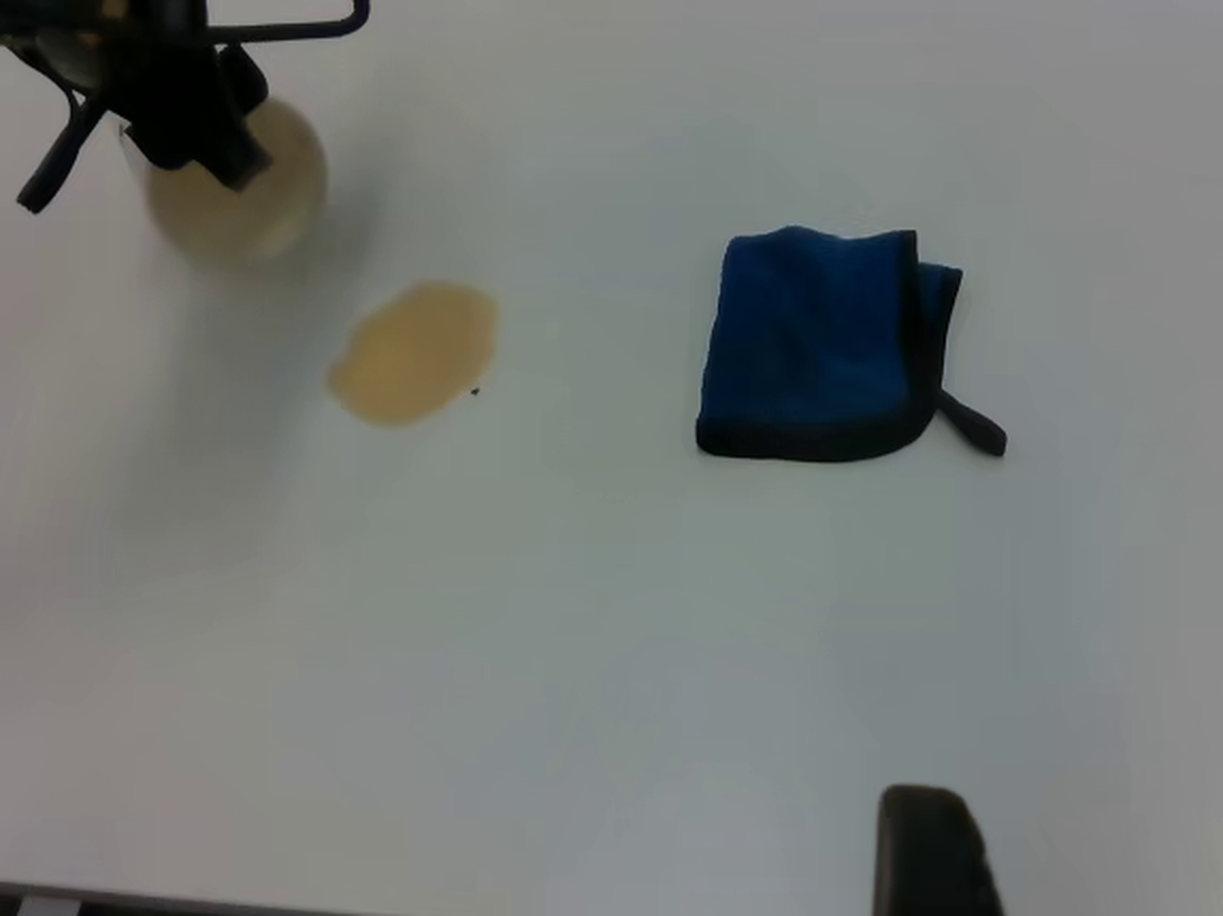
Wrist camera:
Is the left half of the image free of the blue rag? Yes
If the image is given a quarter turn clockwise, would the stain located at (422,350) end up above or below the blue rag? Above
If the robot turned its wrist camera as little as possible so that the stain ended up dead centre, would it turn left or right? Left
